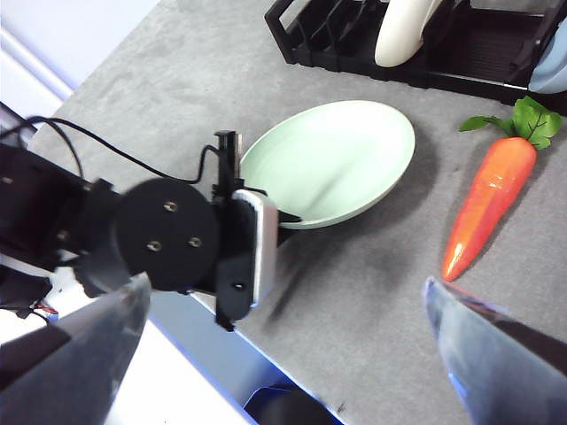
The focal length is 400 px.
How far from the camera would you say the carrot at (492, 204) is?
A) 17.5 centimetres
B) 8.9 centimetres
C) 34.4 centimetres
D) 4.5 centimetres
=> C
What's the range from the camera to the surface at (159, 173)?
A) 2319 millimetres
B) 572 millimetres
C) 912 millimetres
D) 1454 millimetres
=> B
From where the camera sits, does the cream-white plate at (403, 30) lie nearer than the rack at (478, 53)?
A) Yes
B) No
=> A
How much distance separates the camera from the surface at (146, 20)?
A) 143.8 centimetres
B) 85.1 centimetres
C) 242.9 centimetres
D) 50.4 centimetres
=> B
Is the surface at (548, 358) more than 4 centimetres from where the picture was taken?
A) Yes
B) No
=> A
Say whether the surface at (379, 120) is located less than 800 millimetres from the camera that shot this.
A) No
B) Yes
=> B
